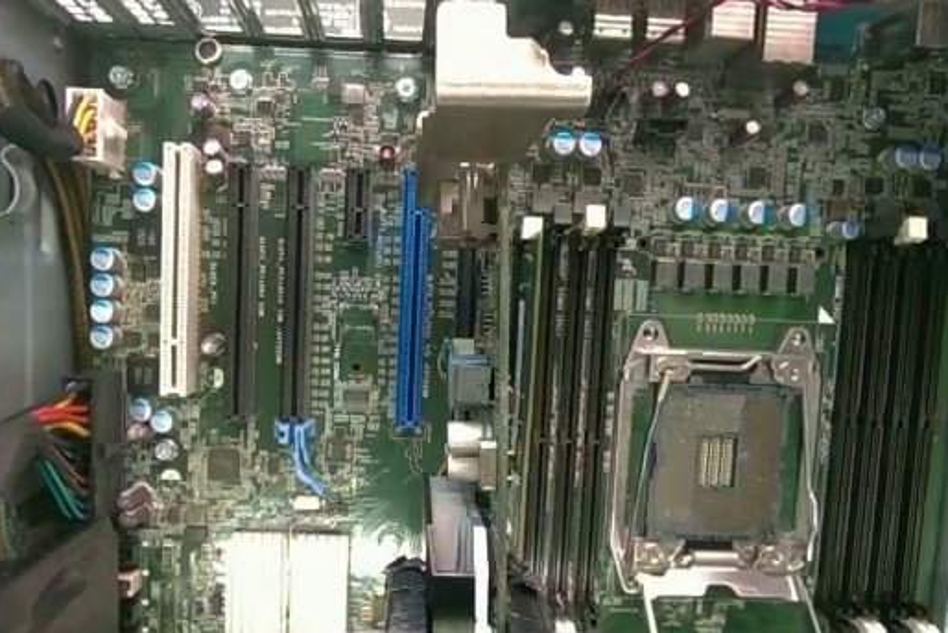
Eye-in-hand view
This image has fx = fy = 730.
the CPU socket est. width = 0.076 metres
